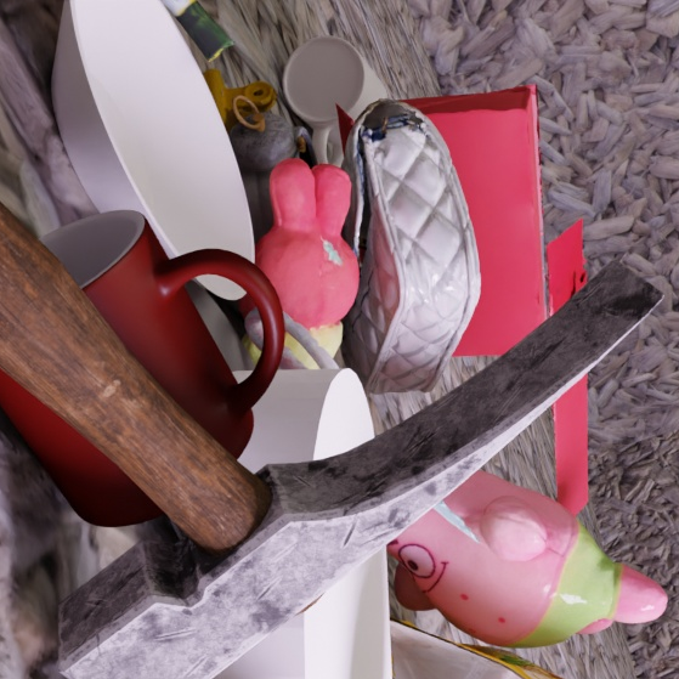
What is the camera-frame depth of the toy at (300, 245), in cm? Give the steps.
Edge pixels: (340, 168), (309, 334)
Physical size across the line of sight: about 9.7 cm
Apparent size = sqrt((340 - 309)^2 + (334 - 168)^2) = 169 px
Focal length: about 1110 px
Depth = focal length * physical size / apparent size = 1110 * 9.7 / 169 = 63.7 cm
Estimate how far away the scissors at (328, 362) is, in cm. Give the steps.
Edge pixels: (244, 317), (480, 540)
Physical size across the line of sight: about 17.4 cm
Apparent size = sqrt((480 - 244)^2 + (540 - 317)^2) = 325 px
Depth = focal length * physical size / apparent size = 1110 * 17.4 / 325 = 59.4 cm
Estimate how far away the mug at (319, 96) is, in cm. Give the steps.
Edge pixels: (325, 36), (339, 165)
Physical size across the line of sight: about 11.5 cm
Apparent size = sqrt((339 - 325)^2 + (165 - 36)^2) = 130 px
Depth = focal length * physical size / apparent size = 1110 * 11.5 / 130 = 98.2 cm
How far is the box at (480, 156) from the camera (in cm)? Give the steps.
Edge pixels: (314, 38), (527, 335)
Physical size across the line of sight: about 32.2 cm
Apparent size = sqrt((527 - 314)^2 + (335 - 38)^2) = 365 px
Depth = focal length * physical size / apparent size = 1110 * 32.2 / 365 = 97.9 cm
